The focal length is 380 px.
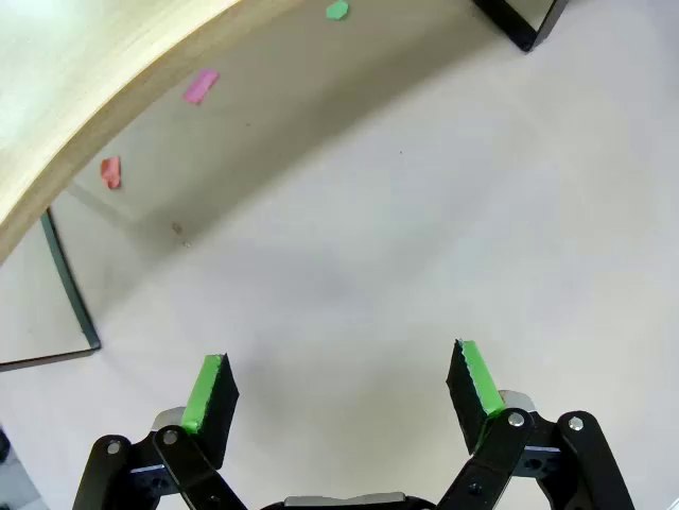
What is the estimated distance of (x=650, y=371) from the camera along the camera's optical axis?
8.19 inches

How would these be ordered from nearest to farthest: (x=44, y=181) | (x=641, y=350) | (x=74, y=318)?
(x=44, y=181) → (x=641, y=350) → (x=74, y=318)

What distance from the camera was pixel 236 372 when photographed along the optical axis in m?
0.24

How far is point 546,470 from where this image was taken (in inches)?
3.44

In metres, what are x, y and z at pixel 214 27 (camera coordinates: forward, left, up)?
(0.088, 0.035, 0.064)

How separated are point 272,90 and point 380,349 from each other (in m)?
0.19

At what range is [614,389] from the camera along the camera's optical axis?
0.21 m

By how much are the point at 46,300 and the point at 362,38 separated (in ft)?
1.08

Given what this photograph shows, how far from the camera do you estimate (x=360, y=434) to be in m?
0.23

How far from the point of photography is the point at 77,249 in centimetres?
25.8

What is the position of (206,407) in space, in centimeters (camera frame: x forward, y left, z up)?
(10.6, 4.1, -4.4)

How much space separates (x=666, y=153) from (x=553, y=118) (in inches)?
4.29

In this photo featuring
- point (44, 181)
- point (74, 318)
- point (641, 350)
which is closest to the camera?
point (44, 181)

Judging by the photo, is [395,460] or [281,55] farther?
[281,55]

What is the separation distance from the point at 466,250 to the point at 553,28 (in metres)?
0.18

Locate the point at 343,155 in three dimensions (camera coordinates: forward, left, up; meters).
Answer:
(0.240, -0.001, 0.067)

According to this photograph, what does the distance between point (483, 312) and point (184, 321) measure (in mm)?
195

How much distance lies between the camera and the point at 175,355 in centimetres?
24.3

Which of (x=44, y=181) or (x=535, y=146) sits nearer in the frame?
(x=44, y=181)

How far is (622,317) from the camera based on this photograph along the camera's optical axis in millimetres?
214

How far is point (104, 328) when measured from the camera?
0.824 feet

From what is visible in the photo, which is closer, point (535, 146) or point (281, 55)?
point (535, 146)

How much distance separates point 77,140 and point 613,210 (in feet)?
0.96
